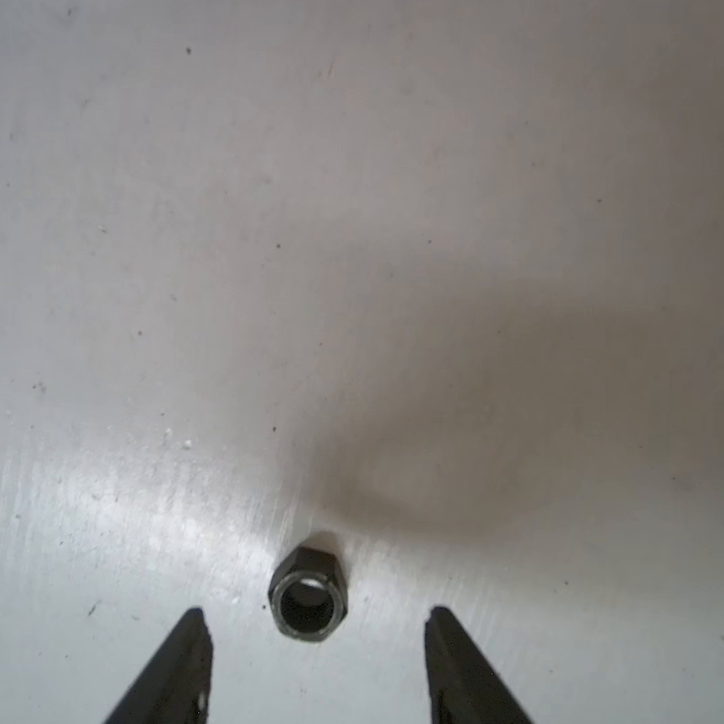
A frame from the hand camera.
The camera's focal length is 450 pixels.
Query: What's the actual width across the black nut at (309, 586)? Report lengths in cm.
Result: I'd put it at 2.2 cm.
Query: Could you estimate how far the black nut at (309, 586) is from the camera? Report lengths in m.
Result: The depth is 0.134 m.
